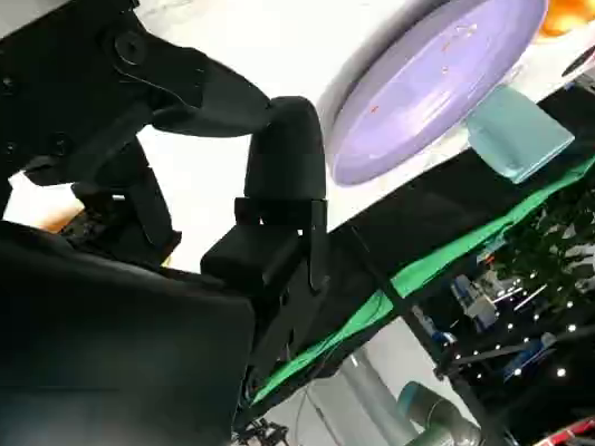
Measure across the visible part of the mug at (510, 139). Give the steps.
Real span ≈ 8.3 cm
Endpoints: (489, 164), (539, 107)
Span in pixels = √((539 − 489)² + (164 − 107)²) = 76 px
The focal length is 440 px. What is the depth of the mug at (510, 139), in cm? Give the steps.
Distance = focal length × real span / span in pixels = 440 × 8.3 / 76 = 48.1 cm
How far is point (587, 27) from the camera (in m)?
0.513
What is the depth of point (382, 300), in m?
0.946
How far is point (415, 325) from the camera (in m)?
0.840
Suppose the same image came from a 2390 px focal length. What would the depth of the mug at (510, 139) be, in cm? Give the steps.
Distance = focal length × real span / span in pixels = 2390 × 8.3 / 76 = 261.0 cm
